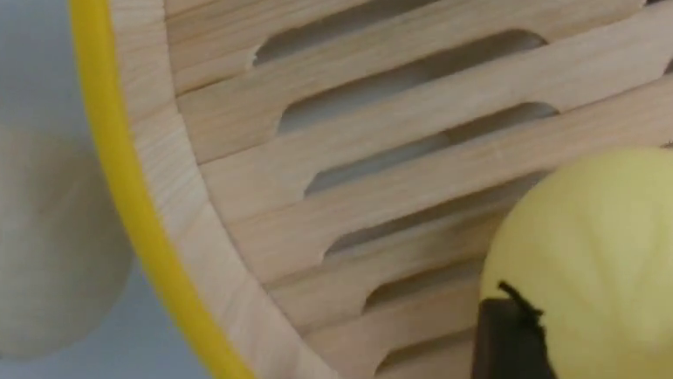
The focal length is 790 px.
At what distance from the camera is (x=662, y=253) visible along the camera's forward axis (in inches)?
4.86

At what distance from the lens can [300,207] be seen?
0.488 feet

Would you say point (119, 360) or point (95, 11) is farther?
point (119, 360)

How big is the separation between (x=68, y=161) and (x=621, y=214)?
11.9 cm

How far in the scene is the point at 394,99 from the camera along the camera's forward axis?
0.14 meters

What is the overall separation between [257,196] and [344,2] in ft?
0.13

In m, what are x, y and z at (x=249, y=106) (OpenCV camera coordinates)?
(-0.016, -0.015, 0.143)

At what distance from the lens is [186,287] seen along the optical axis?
0.410 ft

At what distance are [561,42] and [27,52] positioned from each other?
4.52 inches

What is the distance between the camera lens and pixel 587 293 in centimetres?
12.5

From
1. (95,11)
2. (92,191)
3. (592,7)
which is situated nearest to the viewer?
(95,11)

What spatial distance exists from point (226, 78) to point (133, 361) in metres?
0.09

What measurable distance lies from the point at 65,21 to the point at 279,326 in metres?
0.08

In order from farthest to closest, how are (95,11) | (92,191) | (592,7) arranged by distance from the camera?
(92,191)
(592,7)
(95,11)

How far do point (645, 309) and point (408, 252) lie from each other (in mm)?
45

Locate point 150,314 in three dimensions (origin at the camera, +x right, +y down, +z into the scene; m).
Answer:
(-0.045, 0.030, 0.193)

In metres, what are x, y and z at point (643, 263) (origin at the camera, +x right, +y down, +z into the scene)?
(0.048, 0.012, 0.124)

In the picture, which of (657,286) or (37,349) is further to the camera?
(37,349)

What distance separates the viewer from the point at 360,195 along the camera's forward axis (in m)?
0.15

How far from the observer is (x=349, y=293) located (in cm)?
15.3

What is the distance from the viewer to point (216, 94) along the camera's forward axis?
14.2 centimetres

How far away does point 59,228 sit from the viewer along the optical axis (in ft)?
0.59

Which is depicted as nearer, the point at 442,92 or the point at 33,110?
the point at 442,92
